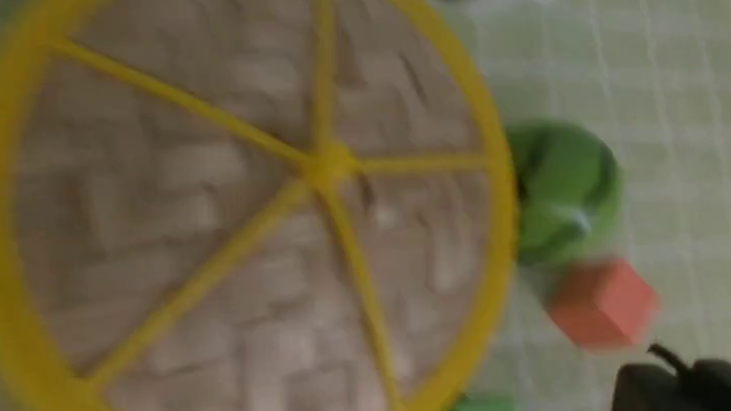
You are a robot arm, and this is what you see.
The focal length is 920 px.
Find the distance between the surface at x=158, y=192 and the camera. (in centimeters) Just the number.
29.0
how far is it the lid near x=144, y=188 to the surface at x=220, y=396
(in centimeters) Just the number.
7.0
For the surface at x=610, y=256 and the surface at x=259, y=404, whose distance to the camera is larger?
surface at x=610, y=256
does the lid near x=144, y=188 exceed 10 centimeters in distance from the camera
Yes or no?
yes
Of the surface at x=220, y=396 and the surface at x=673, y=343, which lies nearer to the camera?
surface at x=220, y=396
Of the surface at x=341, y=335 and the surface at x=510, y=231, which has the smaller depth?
surface at x=341, y=335
